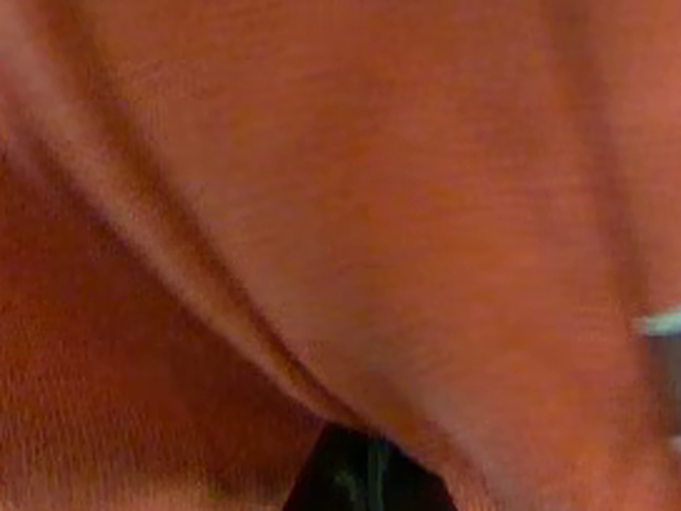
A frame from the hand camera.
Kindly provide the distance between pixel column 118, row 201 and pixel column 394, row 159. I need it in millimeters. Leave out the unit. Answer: 28
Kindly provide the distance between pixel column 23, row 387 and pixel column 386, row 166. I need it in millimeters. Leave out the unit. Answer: 47
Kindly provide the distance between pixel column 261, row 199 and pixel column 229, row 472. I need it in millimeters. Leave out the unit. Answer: 34
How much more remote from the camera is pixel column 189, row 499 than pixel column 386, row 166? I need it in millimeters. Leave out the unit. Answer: 21
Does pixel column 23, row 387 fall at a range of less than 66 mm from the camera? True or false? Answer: false
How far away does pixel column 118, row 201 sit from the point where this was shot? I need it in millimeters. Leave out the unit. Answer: 80
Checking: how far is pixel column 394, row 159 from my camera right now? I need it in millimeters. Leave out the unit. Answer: 73
